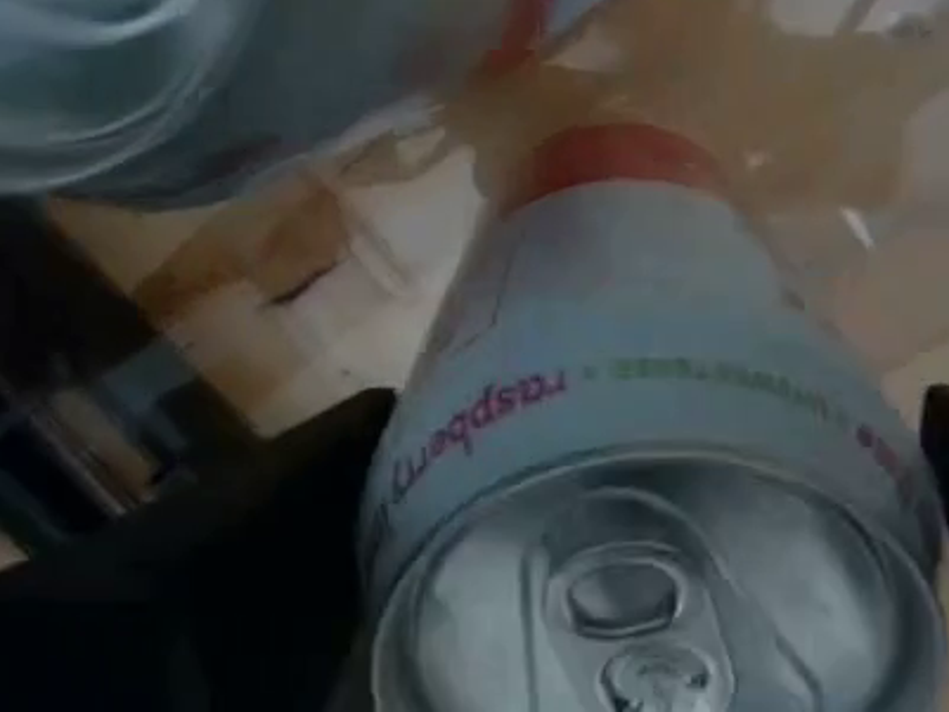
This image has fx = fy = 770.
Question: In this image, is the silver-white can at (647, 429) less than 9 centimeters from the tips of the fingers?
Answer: yes

